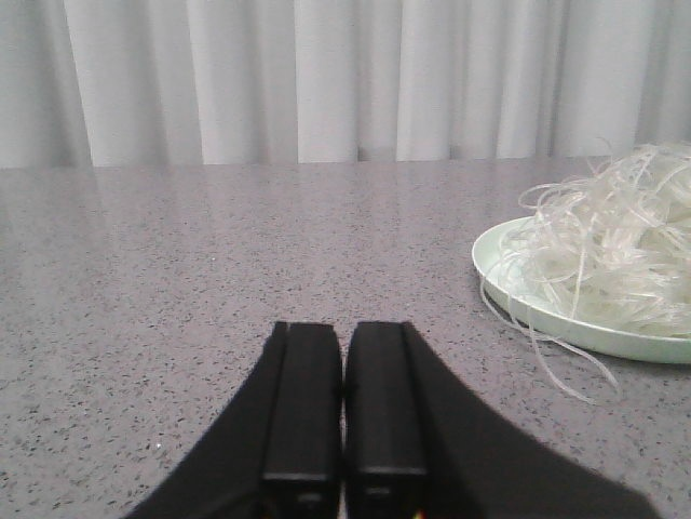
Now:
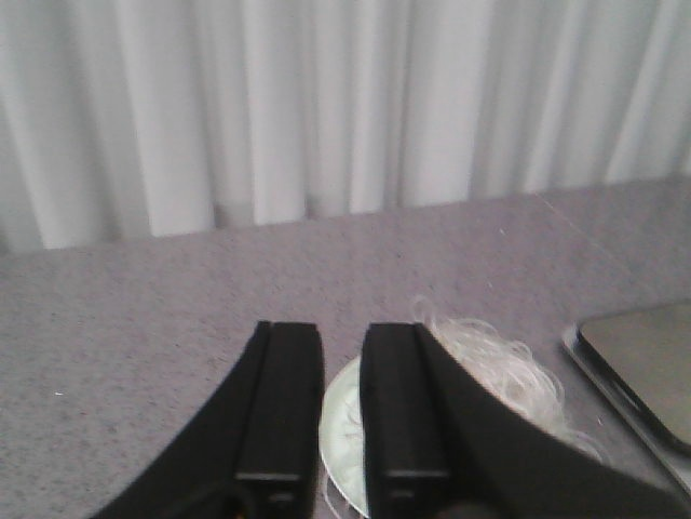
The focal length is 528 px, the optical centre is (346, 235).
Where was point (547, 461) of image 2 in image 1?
on the gripper
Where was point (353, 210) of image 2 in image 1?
[500, 155]
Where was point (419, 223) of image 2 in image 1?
[575, 166]
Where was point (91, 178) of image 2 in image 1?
[252, 102]
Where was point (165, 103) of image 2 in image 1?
[328, 23]
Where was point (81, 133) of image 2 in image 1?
[251, 55]
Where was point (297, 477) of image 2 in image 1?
on the gripper
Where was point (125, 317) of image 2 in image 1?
[270, 198]
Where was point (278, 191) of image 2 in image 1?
[423, 126]
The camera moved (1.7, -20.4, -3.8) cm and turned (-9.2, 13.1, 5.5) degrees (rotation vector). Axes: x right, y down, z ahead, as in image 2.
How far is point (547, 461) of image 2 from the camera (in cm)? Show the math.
In image 1: it moves with the camera, so can't triangulate
Estimated depth ≈ 6.7 cm
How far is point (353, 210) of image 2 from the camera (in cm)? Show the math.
In image 1: (500, 155)
Lens distortion: small
Without the rotation = (500, 155) rotated by (9.2, -13.1, -5.5) degrees = (366, 61)
Parallax in y = 61 - 210 = -149 px
Pixels from centre = 61 - 235 = -174 px
Depth = (focal length · move down - pixels from centre · move ahead) / parallax = (528 · (-20.4) - (-174) · (-3.8)) / (-149) = (-10771.2 - 661.2) / (-149) = -11432.4 / (-149) = 76.7 cm
